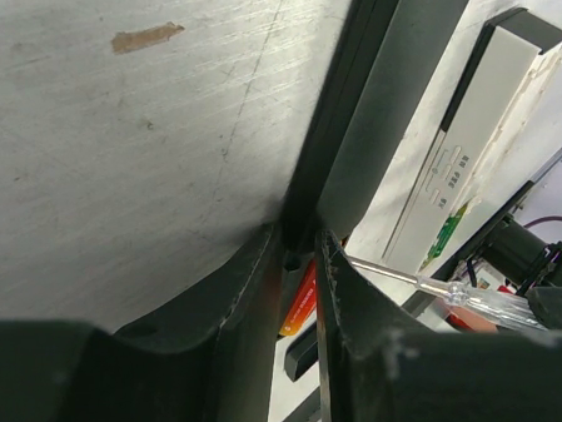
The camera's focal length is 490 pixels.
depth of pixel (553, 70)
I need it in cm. About 19.7 cm
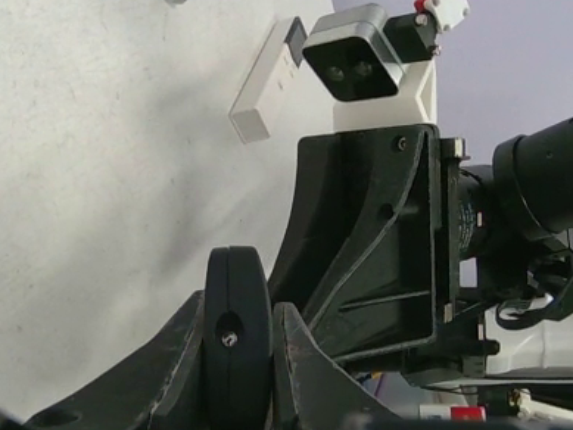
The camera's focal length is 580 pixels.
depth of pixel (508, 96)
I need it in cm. About 73.4 cm
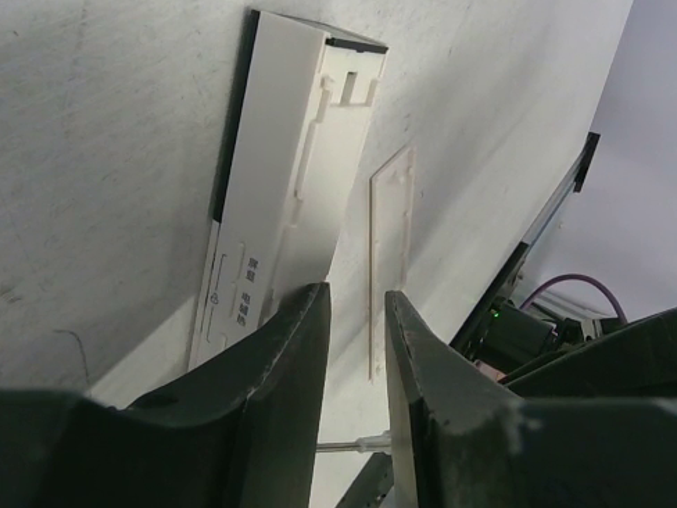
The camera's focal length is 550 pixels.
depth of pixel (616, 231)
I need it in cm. About 72.1 cm
